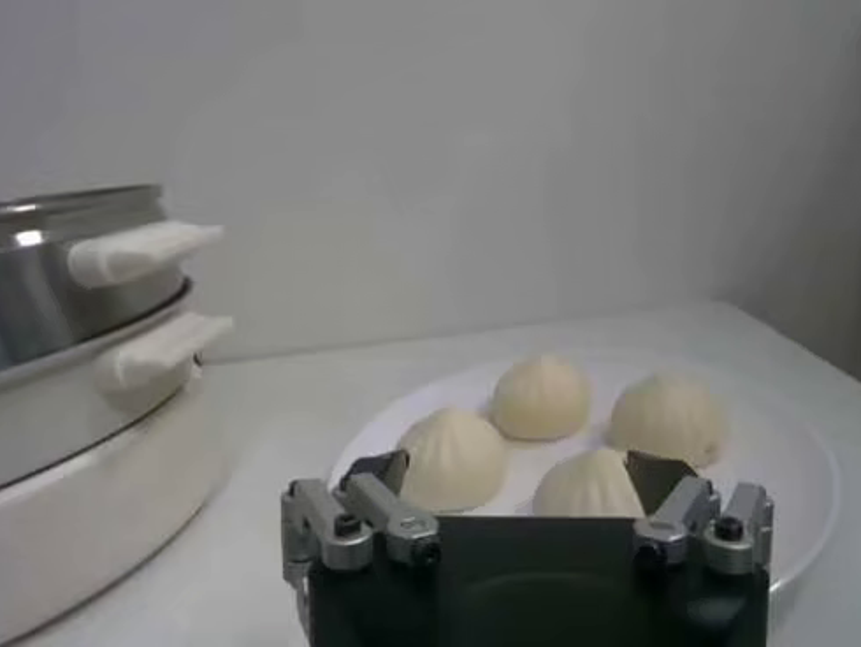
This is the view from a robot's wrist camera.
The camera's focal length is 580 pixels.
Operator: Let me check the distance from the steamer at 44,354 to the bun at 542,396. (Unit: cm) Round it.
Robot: 30 centimeters
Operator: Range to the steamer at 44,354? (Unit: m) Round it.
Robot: 0.30 meters
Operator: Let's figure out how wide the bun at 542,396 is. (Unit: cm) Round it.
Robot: 7 centimeters
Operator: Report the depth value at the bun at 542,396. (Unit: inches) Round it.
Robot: 17 inches
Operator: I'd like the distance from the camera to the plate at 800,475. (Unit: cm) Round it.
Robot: 36 centimeters
